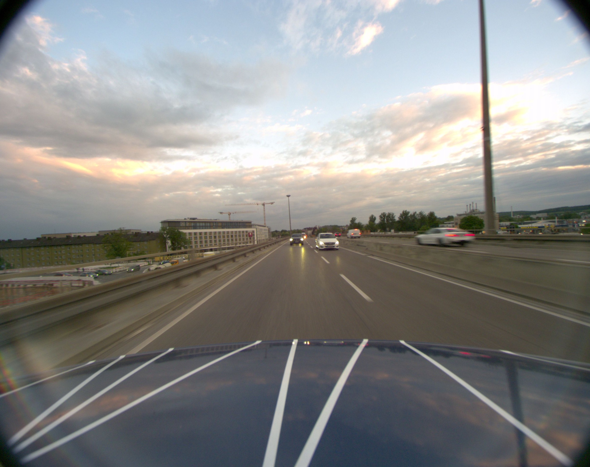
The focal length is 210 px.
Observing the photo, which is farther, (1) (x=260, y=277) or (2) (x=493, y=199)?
(2) (x=493, y=199)

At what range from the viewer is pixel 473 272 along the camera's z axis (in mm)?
6516

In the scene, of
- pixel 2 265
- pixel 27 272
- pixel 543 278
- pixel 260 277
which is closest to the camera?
pixel 543 278

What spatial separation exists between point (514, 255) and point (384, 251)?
606cm

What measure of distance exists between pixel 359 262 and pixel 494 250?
9006 mm

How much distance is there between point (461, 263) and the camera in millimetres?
7066

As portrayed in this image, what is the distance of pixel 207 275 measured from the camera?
7656 millimetres

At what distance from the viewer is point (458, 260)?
717 cm

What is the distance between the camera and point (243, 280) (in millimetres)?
7696

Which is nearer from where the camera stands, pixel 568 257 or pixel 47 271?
pixel 568 257

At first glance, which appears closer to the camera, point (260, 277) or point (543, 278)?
point (543, 278)

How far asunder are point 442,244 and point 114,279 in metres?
69.5

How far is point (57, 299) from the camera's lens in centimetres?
3997

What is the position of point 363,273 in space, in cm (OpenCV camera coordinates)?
(266, 149, 821)

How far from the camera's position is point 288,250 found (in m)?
20.5

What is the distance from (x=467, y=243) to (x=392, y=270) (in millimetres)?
8499

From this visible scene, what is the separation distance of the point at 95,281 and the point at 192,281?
197ft

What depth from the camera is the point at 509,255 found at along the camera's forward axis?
1021 cm

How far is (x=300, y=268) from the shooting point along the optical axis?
9746 millimetres

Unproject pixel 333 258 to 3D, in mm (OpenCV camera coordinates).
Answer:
(2310, 1426, 12940)

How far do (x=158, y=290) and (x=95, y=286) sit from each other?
59206 millimetres

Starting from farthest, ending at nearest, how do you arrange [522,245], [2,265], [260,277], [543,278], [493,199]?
[2,265] > [493,199] > [522,245] > [260,277] > [543,278]

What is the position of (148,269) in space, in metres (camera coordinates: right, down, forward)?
(-46.12, 10.49, 64.57)
